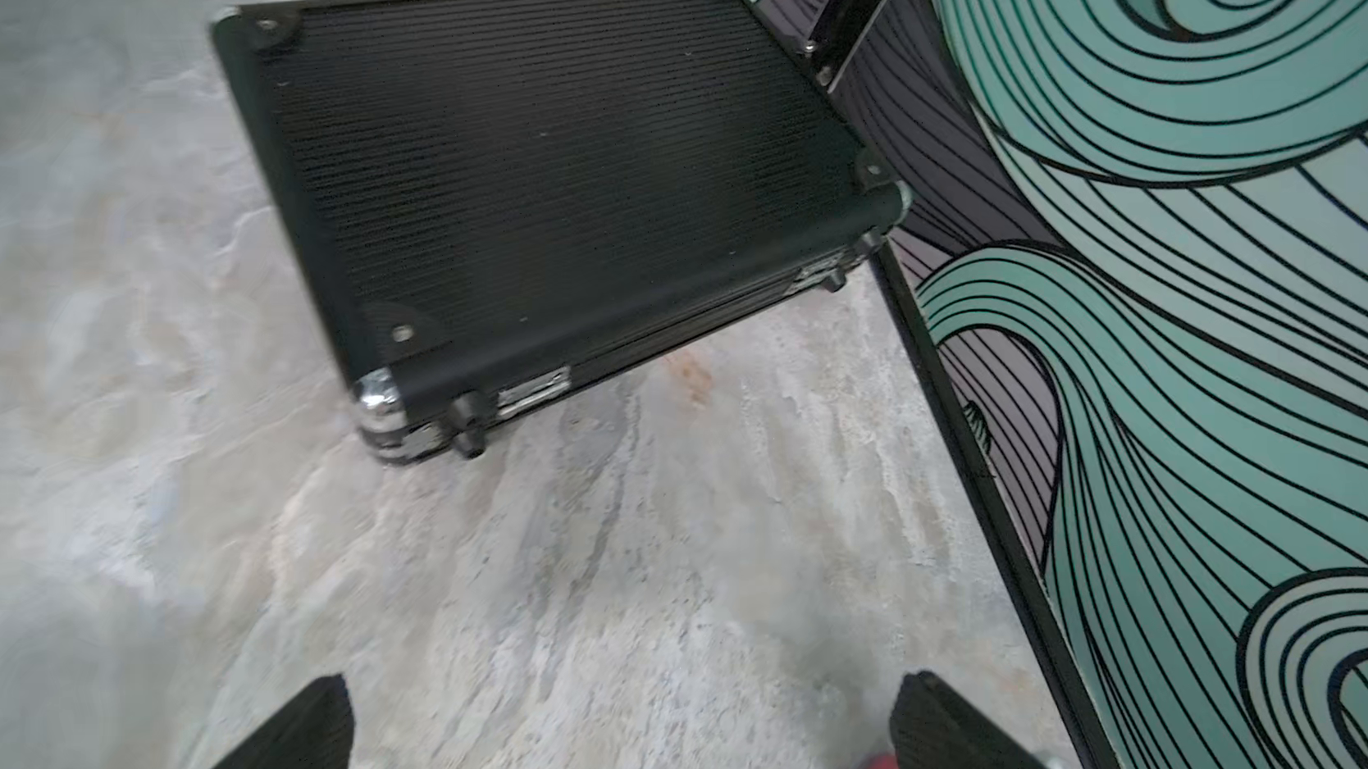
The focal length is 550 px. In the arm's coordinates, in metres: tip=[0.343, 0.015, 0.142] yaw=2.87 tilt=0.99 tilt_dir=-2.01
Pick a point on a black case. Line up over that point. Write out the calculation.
Black case: at (551, 166)
Where the gripper would land: (526, 708)
Offset right in the image ≈ -0.013 m (measured parallel to the ground, though from here the point appears right of the landing spot)
Offset up in the image ≈ 0.205 m
Image right, in the arm's axes = (cos(yaw), sin(yaw)) = (cos(2.87), sin(2.87)) = (-0.963, 0.268)
Image up, in the arm's axes = (-sin(yaw), cos(yaw)) = (-0.268, -0.963)
Move = offset right × image right + offset up × image up = -0.013 × (-0.963, 0.268) + 0.205 × (-0.268, -0.963) = (-0.042, -0.201) m
New position = tip + move = (0.343, 0.015) + (-0.042, -0.201) = (0.301, -0.186) m
Distance to move = √((-0.042)² + (-0.201)²) = 0.205 m
Lined up before moving (within 0.02 m)? 0.205 ≥ 0.02, so no
